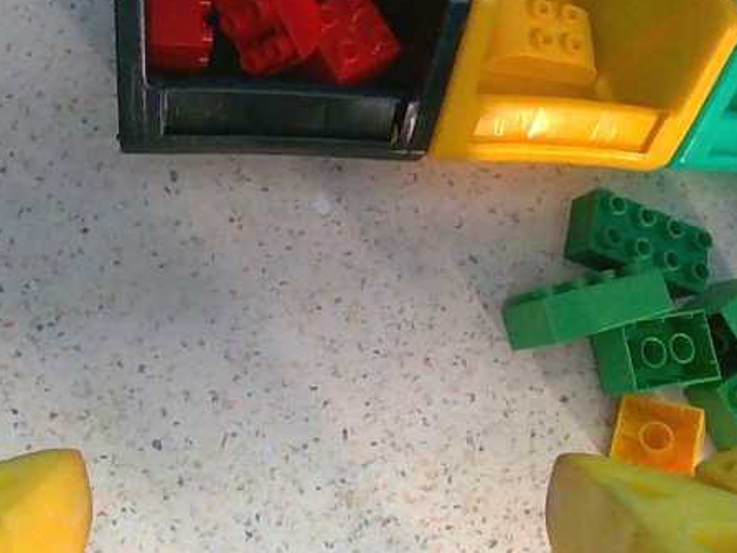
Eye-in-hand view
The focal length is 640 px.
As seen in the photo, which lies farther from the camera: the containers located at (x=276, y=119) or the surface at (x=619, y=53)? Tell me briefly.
That would be the surface at (x=619, y=53).
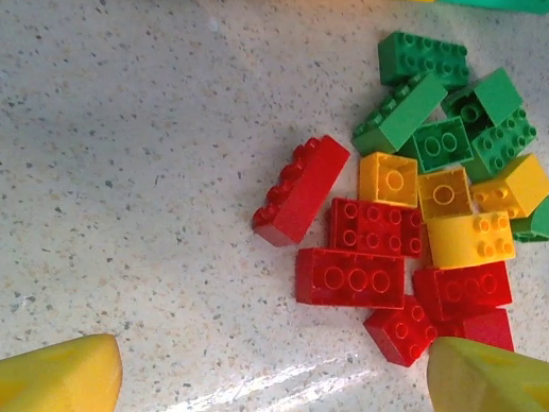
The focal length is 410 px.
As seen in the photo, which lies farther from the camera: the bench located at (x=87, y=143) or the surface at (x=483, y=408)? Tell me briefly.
That would be the bench located at (x=87, y=143).
